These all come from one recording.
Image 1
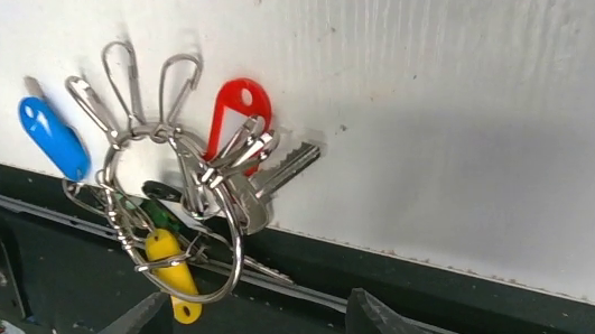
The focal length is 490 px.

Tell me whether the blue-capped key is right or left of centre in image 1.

Left

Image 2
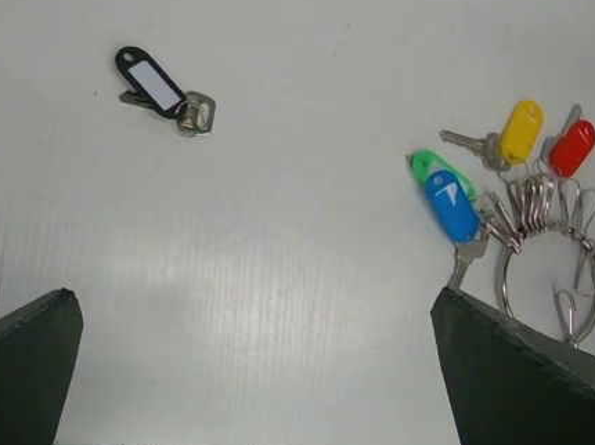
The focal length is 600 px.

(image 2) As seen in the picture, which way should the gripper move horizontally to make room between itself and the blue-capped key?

Left

